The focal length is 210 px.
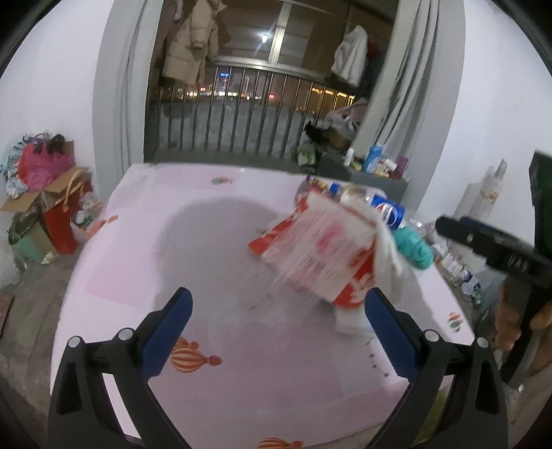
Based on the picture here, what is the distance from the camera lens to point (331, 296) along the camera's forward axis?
0.741 ft

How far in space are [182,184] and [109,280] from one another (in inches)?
11.81

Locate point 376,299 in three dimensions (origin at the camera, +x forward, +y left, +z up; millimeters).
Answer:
(95, -51, -33)

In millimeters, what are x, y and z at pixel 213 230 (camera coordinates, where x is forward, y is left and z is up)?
(347, 105, 4)

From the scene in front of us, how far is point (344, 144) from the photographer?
1.588 metres

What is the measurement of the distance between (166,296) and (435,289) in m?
0.464

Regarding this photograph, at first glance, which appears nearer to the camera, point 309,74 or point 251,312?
point 251,312

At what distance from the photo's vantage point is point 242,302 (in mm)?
247

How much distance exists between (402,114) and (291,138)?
55.95 inches

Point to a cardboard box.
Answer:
[45, 190]

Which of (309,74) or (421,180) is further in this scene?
(309,74)

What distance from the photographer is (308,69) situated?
1.867 m

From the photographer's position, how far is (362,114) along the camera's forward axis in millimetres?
1425

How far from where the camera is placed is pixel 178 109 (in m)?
1.955

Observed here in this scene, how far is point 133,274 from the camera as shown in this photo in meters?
0.236

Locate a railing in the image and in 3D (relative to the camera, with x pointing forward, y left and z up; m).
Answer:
(241, 114), at (2.139, 0.397, 1.361)

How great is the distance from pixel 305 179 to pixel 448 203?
59.11 inches

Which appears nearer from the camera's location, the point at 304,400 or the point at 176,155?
the point at 304,400

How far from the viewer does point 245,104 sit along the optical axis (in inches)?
81.48
